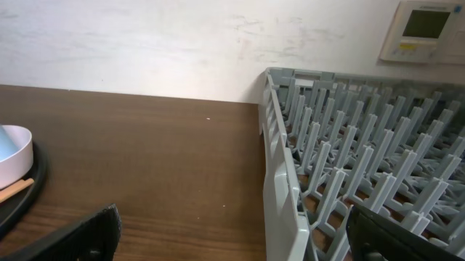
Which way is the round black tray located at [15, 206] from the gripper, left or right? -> left
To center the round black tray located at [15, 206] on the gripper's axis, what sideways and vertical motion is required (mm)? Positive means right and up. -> -266, -136
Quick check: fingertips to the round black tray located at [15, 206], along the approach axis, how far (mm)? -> 149
